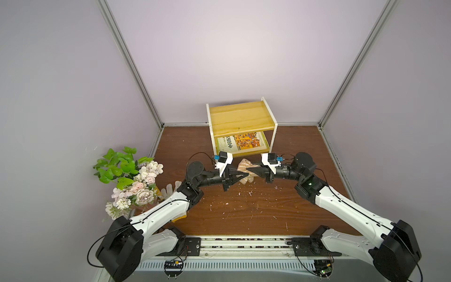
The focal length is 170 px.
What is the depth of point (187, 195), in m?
0.592
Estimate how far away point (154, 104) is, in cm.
116.2
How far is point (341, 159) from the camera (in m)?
1.090
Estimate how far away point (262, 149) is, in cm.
88.5
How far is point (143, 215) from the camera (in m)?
0.472
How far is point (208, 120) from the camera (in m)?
0.755
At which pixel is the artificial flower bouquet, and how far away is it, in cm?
(135, 175), 66.1 cm
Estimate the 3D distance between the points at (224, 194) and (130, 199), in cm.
44.9
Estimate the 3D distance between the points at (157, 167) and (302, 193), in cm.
55.8
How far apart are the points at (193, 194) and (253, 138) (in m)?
0.459
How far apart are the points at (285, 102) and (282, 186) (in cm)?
53.5
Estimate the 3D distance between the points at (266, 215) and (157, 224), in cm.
54.1
